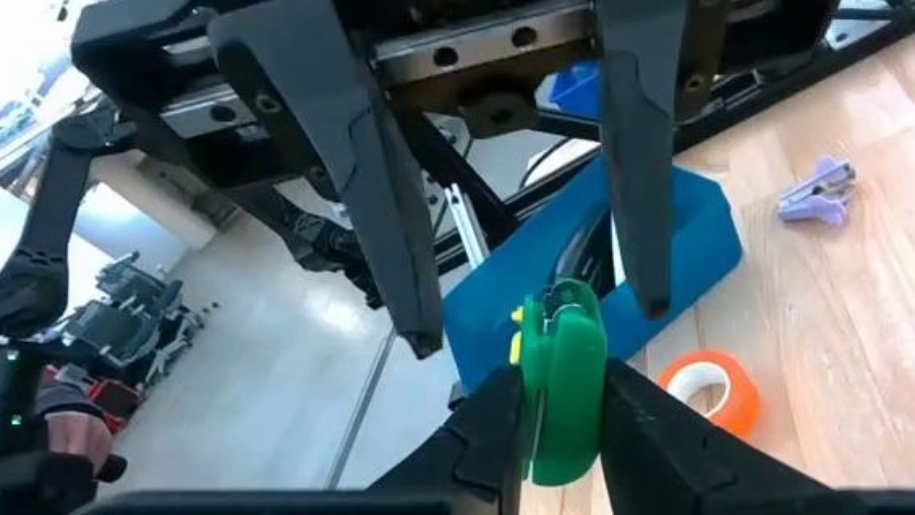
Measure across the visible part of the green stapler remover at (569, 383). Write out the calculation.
Physical size ~ 1.4 cm
Endpoints: (523, 383), (603, 383)
Apparent size = 603 - 523 = 80 px
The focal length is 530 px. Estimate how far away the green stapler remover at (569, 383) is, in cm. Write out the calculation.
Distance = focal length * physical size / apparent size = 530 * 1.4 / 80 = 9.3 cm
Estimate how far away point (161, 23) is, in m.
0.120
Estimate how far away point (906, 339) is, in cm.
29.9
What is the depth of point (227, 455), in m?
3.035
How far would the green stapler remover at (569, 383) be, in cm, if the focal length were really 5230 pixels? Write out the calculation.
Distance = focal length * physical size / apparent size = 5230 * 1.4 / 80 = 91.5 cm
